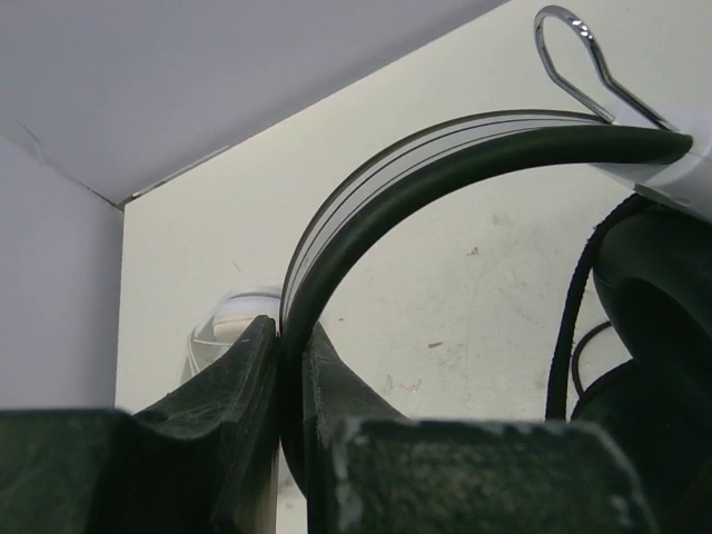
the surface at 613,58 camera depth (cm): 47.5
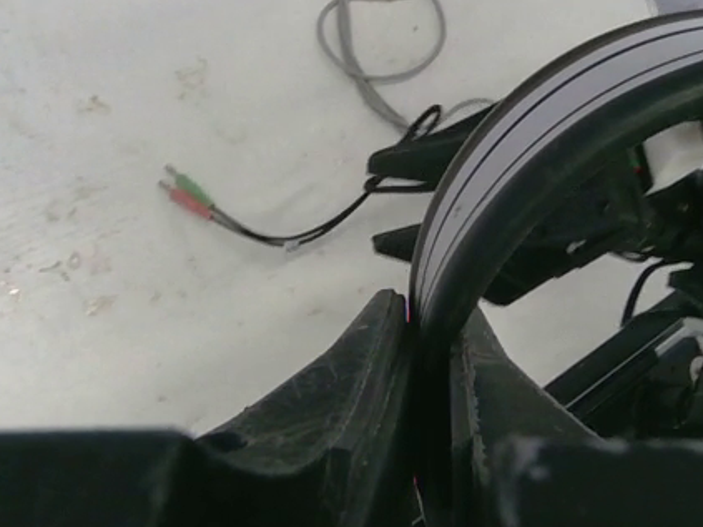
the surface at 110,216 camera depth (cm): 50.9
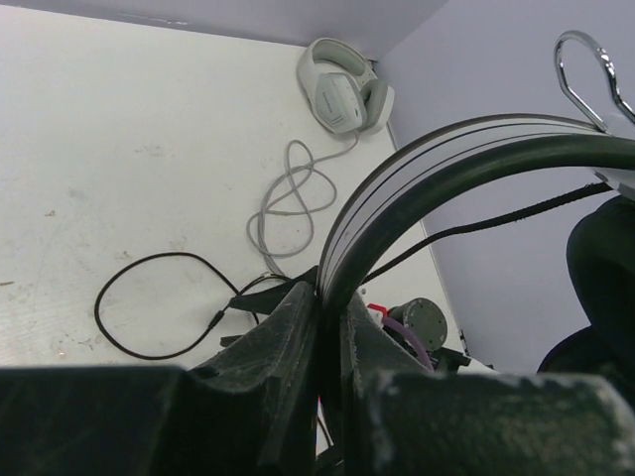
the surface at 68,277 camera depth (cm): 52.3
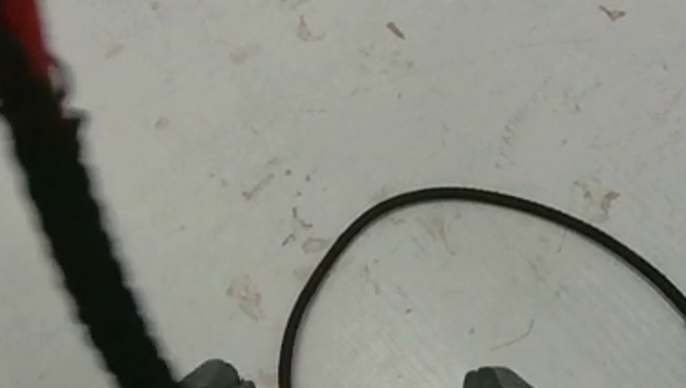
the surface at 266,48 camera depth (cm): 37.2
